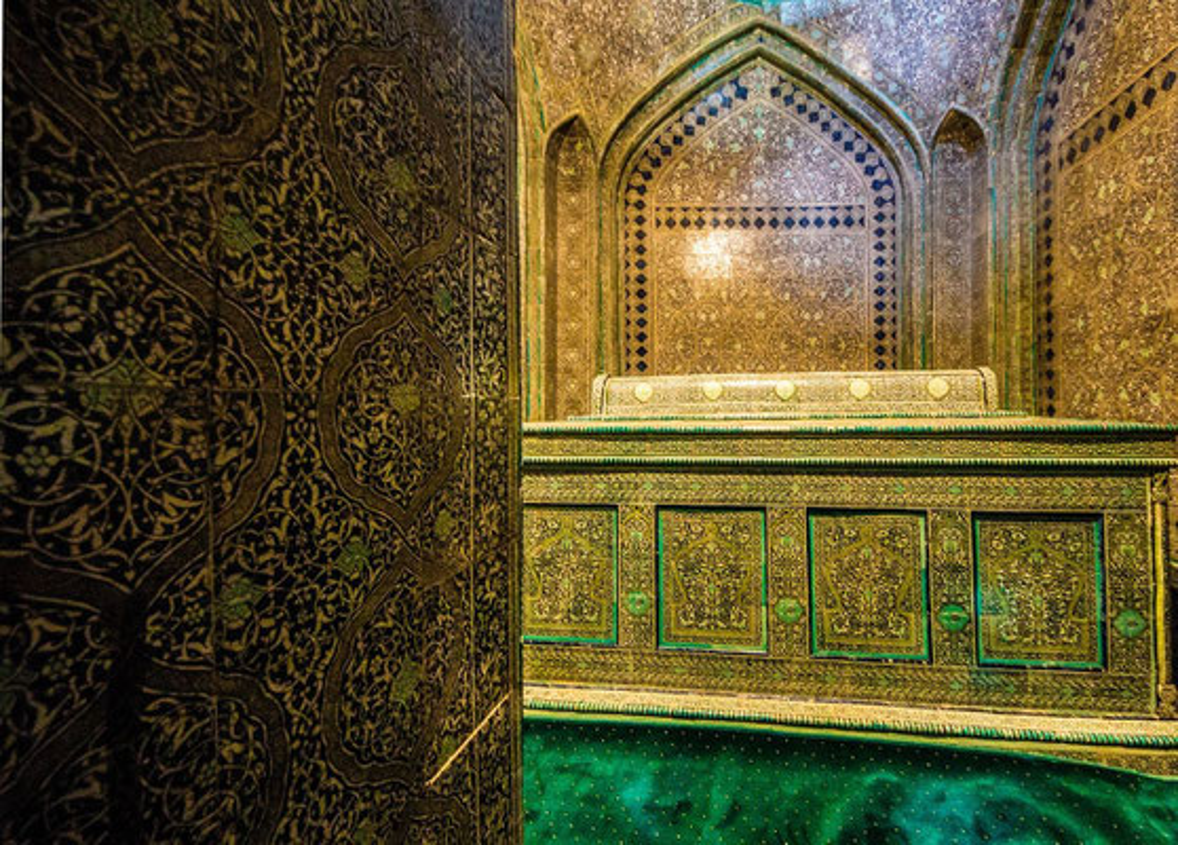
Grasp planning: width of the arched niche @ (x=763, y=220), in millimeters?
around 1992 millimeters

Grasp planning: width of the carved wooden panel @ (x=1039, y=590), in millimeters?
around 463 millimeters

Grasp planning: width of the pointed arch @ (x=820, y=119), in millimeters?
around 1987 millimeters

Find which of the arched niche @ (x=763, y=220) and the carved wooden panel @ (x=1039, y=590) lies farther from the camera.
the arched niche

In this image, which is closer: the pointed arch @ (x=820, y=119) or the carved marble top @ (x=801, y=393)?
the carved marble top

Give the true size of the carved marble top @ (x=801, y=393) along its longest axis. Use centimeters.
around 182 centimeters

